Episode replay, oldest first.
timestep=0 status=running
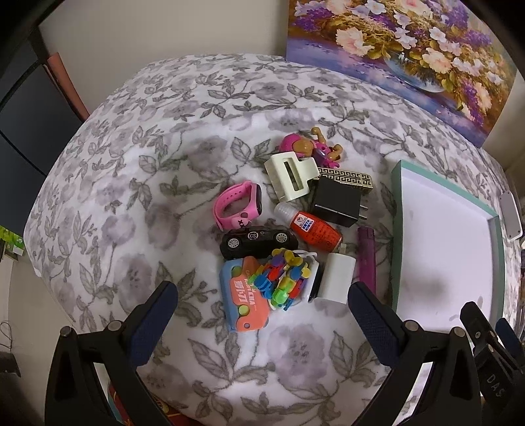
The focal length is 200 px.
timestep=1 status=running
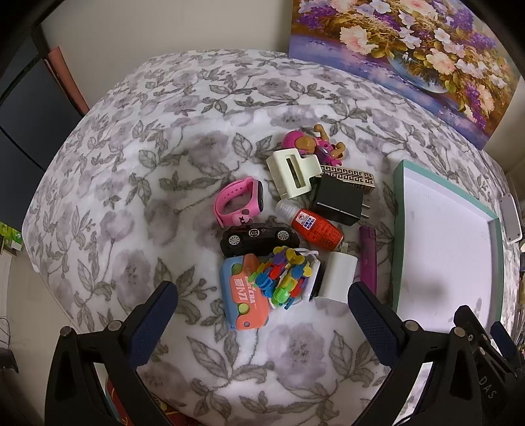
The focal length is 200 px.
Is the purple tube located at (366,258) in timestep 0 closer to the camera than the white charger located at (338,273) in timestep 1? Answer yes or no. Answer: no
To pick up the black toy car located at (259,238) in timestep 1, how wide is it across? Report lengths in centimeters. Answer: 3
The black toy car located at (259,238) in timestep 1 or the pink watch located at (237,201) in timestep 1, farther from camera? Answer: pink watch
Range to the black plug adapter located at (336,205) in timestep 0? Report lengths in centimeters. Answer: 20
